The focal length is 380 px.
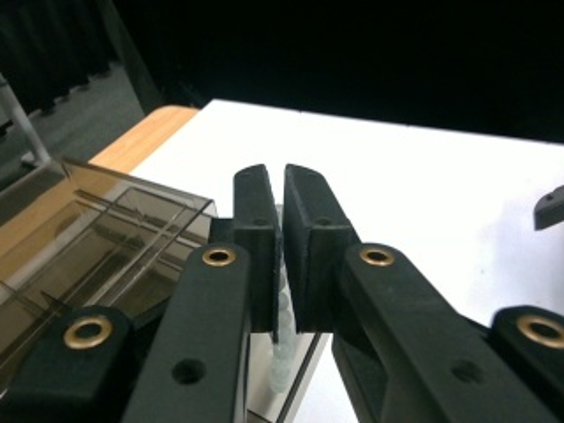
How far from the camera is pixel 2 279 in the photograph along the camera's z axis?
241 mm

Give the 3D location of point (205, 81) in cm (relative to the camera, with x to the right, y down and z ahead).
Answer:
(-22.0, -36.9, 107.4)

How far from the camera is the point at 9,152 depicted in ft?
5.998

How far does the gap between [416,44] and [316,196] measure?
718 mm

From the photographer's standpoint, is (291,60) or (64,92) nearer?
(291,60)

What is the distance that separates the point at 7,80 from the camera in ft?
6.065

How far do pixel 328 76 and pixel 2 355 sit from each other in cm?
76.5

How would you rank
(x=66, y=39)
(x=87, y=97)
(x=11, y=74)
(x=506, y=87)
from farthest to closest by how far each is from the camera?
(x=87, y=97)
(x=66, y=39)
(x=11, y=74)
(x=506, y=87)

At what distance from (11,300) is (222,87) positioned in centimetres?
89.0

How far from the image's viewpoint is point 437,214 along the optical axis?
1.087 ft

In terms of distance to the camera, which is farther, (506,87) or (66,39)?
(66,39)

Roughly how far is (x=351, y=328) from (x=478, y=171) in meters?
0.336

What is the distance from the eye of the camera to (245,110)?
1.633 feet

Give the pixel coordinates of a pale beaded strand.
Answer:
[281, 332]

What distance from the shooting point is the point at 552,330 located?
6.4 cm

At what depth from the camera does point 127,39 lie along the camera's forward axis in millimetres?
1305

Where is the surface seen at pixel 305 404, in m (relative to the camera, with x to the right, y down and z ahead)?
(0.013, 0.113, 0.224)

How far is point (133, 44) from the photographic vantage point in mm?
1288
